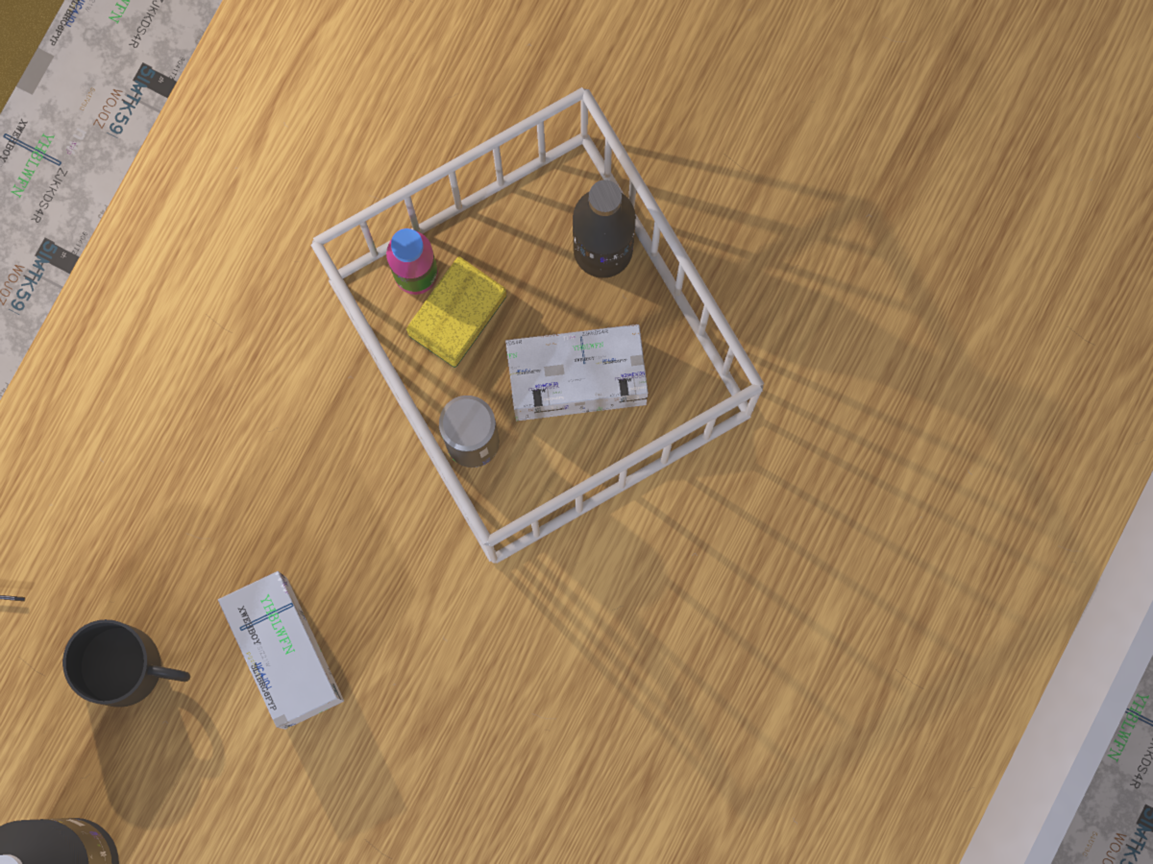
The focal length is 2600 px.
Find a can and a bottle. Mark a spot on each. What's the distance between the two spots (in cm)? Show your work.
Can: pixel (469, 431), depth ≈ 243.8 cm
Bottle: pixel (412, 261), depth ≈ 247.7 cm
Gap across the image ≈ 17.1 cm
Depth gap = 247.7 - 243.8 = 3.9 cm
Total distance = √(gap across the image² + depth gap²) = √(17.1² + 3.9²) = 17.5 cm
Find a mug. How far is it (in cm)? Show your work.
Pixel: (114, 663)
Opposite edges: (76, 631), (146, 696)
Apparent size = √((146 - 76)² + (696 - 631)²) = 96 px
Actual size ≈ 9.1 cm
Distance from the camera = focal length · actual size / apparent size = 2600 · 9.1 / 96 = 246.5 cm
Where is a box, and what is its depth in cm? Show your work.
Pixel: (576, 372)
Opposite edges: (510, 380), (643, 364)
Apparent size = √((643 - 510)² + (380 - 364)²) = 134 px
Actual size ≈ 12.9 cm
Distance from the camera = focal length · actual size / apparent size = 2600 · 12.9 / 134 = 250.3 cm
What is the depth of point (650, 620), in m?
2.547
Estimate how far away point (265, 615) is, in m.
2.473
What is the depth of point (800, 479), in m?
2.566
